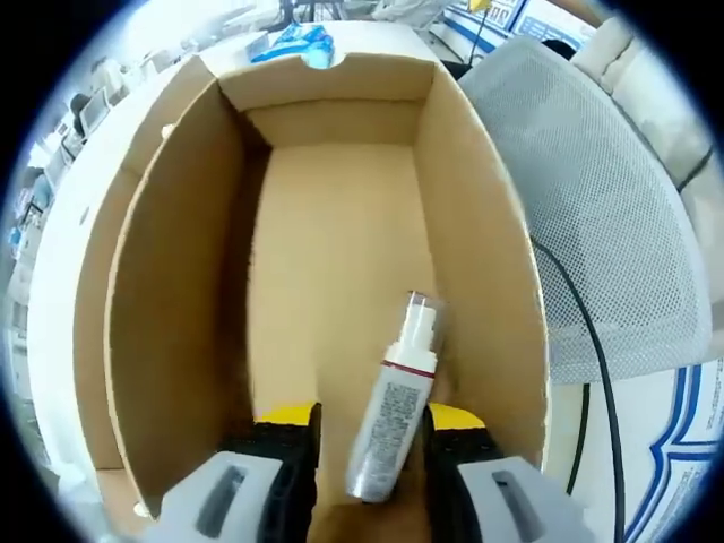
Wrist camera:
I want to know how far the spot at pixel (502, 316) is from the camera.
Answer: Somewhere near 8.4 cm.
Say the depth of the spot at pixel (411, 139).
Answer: Roughly 17.6 cm.
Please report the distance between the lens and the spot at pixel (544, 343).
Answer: Roughly 6.1 cm.
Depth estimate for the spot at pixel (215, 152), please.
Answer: Its depth is about 11.2 cm.
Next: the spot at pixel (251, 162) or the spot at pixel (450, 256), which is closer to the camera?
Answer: The spot at pixel (450, 256), it seems.
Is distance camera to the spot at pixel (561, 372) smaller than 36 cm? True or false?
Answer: True
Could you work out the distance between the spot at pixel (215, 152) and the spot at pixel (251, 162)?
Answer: It's about 5.6 cm.
